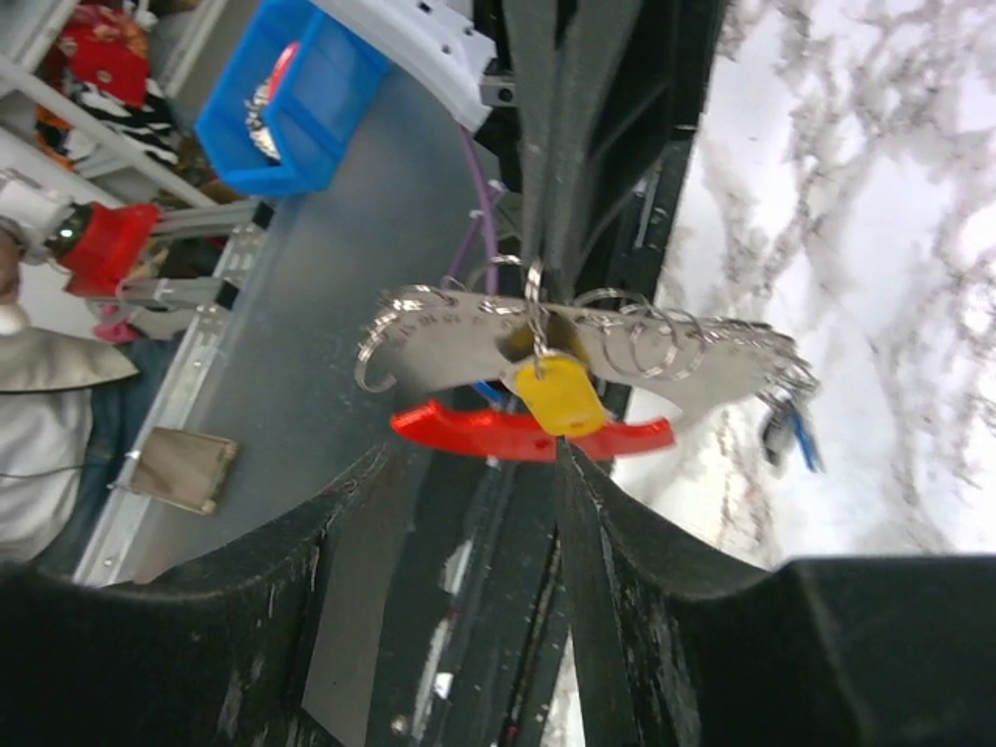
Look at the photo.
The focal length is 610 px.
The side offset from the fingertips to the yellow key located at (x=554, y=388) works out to 0.022 m to the right.
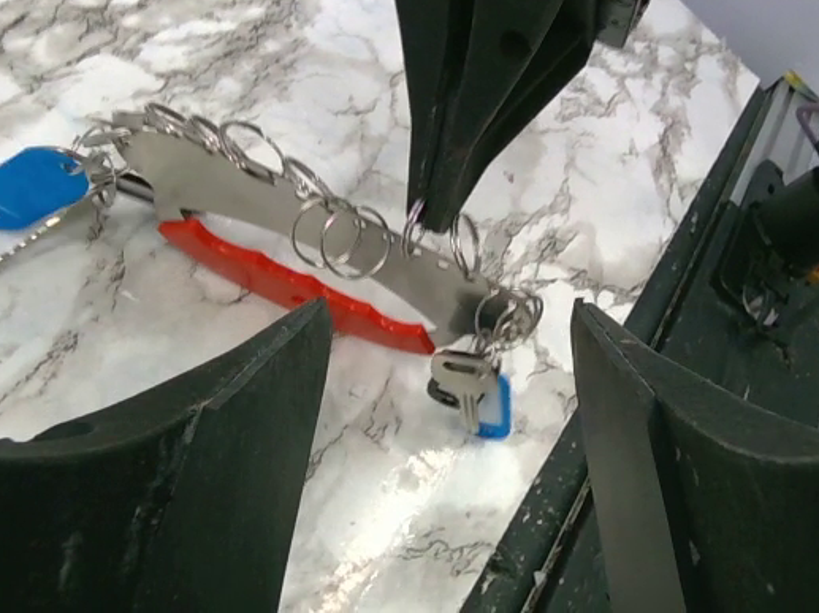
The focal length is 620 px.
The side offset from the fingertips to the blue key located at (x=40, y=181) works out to 0.144 m to the left.
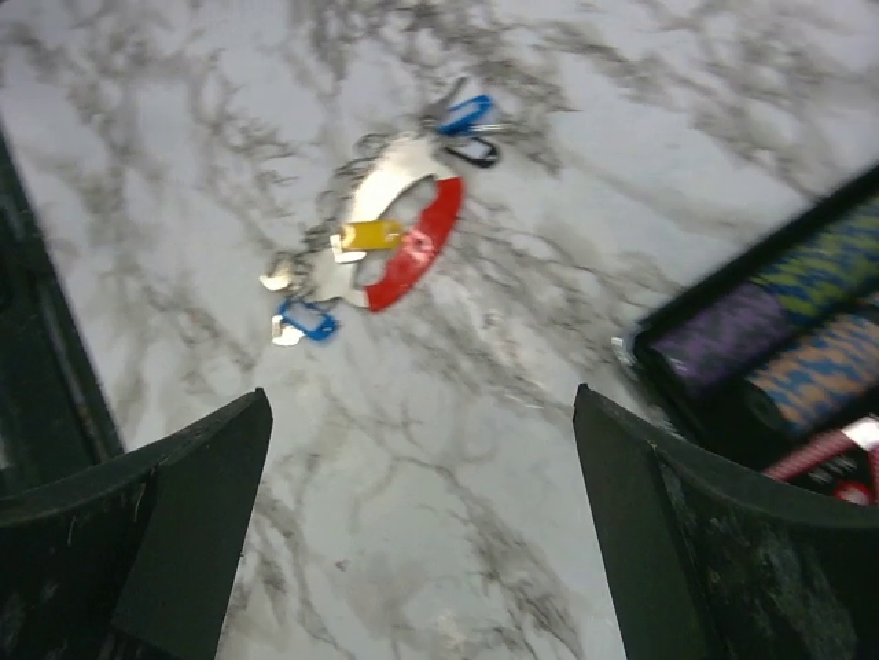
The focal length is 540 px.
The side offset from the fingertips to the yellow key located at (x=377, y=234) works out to 0.041 m to the left.
